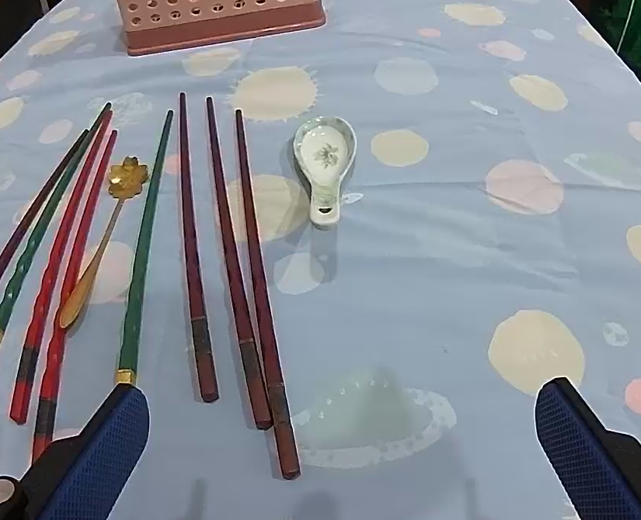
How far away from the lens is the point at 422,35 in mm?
381

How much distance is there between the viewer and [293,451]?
18.0 centimetres

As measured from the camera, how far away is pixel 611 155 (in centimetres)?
28.2

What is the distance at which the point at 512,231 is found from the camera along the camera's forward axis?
24.4cm

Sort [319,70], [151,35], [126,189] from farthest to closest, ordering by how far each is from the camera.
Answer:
[151,35] > [319,70] > [126,189]

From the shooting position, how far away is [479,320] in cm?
21.4

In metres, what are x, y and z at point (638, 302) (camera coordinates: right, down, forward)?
(0.166, 0.023, 0.213)

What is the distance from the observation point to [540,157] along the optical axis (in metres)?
0.280

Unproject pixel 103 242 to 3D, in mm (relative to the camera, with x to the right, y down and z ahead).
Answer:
(-124, -10, 256)

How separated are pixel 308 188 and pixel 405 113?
9.3cm

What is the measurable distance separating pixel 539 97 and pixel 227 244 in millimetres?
252

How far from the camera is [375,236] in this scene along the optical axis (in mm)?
248

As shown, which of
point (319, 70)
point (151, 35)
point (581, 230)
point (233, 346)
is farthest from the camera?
point (151, 35)

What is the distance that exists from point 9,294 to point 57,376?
0.225 ft

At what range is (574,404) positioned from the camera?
0.302ft

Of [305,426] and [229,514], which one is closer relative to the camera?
[229,514]

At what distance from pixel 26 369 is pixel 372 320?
6.83 inches

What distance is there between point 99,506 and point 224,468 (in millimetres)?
103

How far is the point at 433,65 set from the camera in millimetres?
346

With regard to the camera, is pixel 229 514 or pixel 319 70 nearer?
pixel 229 514

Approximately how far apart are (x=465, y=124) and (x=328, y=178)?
104mm

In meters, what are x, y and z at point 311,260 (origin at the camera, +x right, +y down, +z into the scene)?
(-0.004, 0.000, 0.241)
